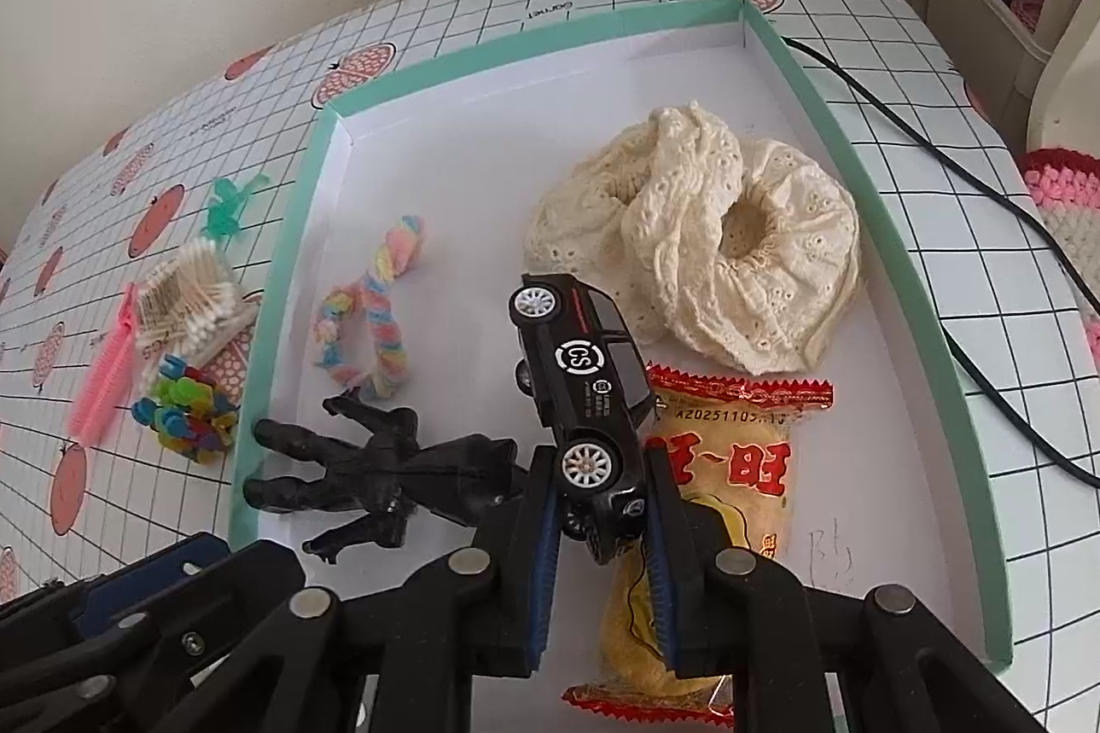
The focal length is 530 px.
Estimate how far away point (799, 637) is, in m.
0.060
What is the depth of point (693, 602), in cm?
7.3
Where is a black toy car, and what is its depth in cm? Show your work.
Pixel: (582, 370)
Endpoints: (544, 424), (652, 391)
Size in the image = √((652 − 544)² + (424 − 391)²) = 113 px
True size ≈ 2.5 cm
Distance = focal length × true size / size in the image = 530 × 2.5 / 113 = 11.7 cm
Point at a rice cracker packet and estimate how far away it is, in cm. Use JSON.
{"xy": [724, 428], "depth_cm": 13.2}
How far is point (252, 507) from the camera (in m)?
0.149
